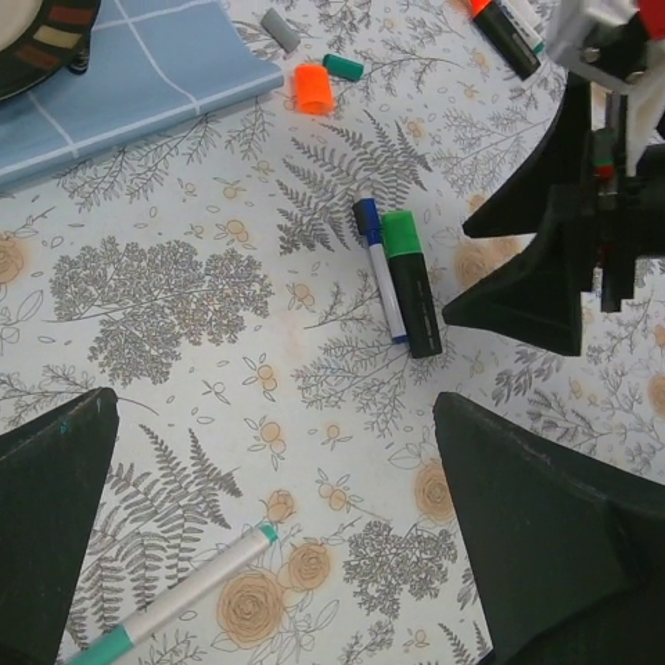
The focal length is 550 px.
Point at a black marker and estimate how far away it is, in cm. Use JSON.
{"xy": [406, 262], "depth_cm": 37.9}
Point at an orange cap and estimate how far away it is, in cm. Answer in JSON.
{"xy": [311, 76], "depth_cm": 38.5}
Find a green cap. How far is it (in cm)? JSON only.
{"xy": [399, 232], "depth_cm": 38.2}
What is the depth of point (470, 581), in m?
0.36
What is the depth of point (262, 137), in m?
0.37
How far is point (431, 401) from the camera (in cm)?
38.1
